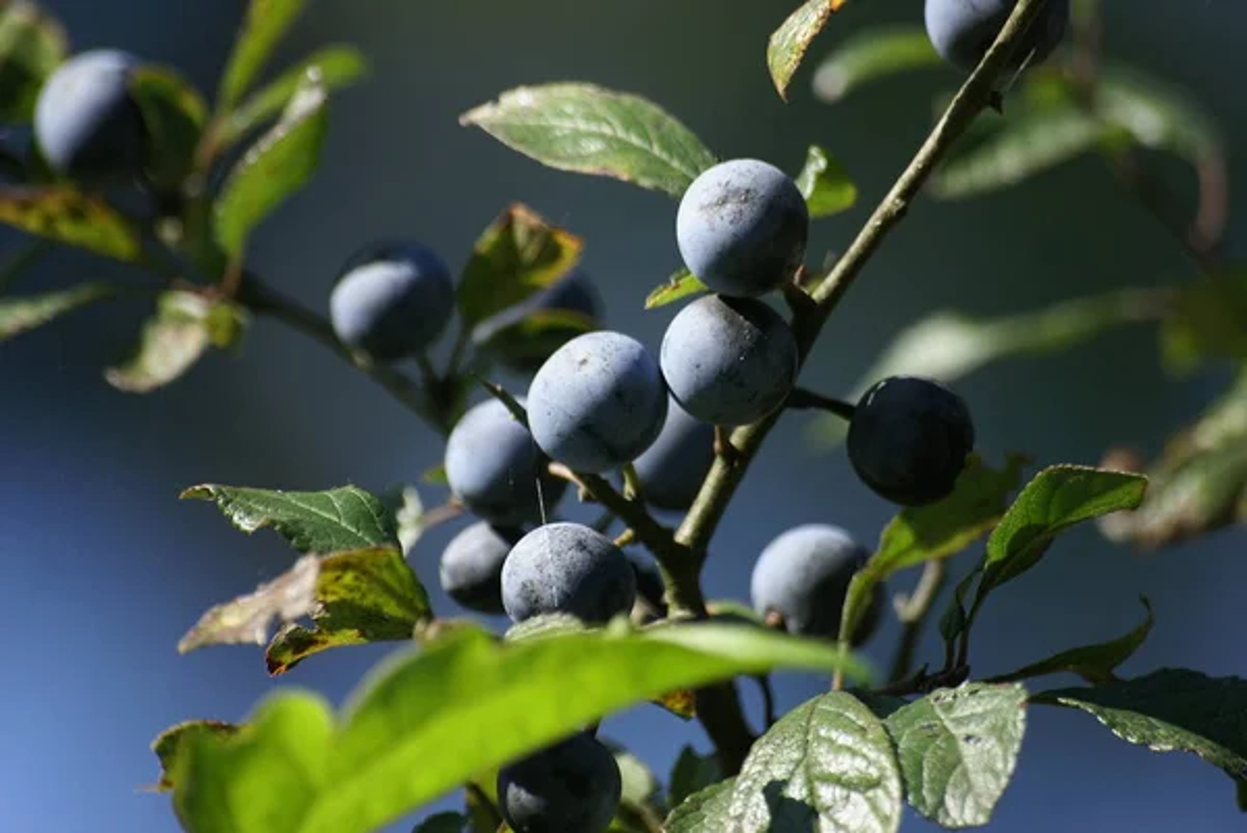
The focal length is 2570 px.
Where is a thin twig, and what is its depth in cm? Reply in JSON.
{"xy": [915, 617], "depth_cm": 24.3}
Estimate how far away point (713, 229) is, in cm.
20.7
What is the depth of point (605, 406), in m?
0.21
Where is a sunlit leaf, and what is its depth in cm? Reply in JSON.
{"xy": [595, 133], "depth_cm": 22.8}
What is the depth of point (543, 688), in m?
0.16
